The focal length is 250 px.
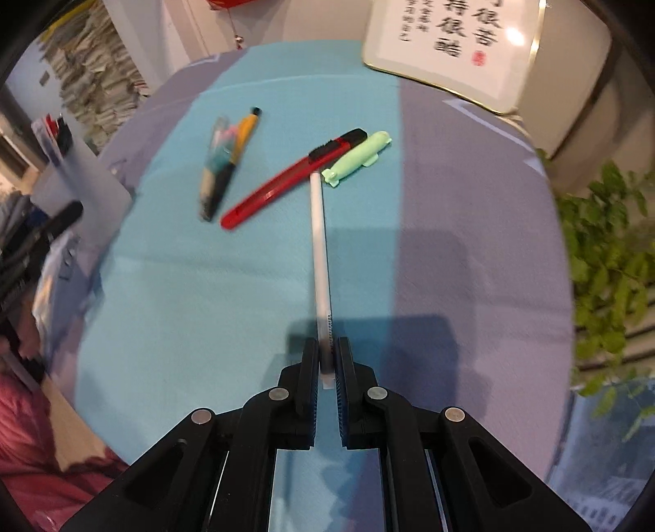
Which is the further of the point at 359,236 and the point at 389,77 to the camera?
the point at 389,77

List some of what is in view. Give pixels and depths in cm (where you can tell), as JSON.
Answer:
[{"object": "framed calligraphy board", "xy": [455, 45]}, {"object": "red utility knife", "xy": [287, 184], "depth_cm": 16.0}, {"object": "white pen", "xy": [319, 246], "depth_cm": 14.7}, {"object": "green plant", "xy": [605, 246]}, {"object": "pastel eraser", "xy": [358, 158], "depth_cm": 16.0}]

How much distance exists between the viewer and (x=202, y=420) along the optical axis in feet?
0.201

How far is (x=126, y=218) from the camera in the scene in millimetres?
179

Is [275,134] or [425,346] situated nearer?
[425,346]

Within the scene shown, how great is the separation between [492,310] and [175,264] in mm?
209

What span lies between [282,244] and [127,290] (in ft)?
0.434

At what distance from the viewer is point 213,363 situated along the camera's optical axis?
0.132m

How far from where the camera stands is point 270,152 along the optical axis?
183mm

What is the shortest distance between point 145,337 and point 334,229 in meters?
0.149

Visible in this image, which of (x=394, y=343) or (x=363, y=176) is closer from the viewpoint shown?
(x=394, y=343)

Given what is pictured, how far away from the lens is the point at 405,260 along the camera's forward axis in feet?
0.468

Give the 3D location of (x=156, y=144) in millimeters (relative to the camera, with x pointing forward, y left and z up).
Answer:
(214, 198, 158)

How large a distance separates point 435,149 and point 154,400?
0.277 meters

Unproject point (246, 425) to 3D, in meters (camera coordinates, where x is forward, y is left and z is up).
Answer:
(0.062, 0.023, -0.043)

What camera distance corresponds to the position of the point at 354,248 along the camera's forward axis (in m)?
0.148

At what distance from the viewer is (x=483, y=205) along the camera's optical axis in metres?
0.151

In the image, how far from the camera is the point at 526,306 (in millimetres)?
125
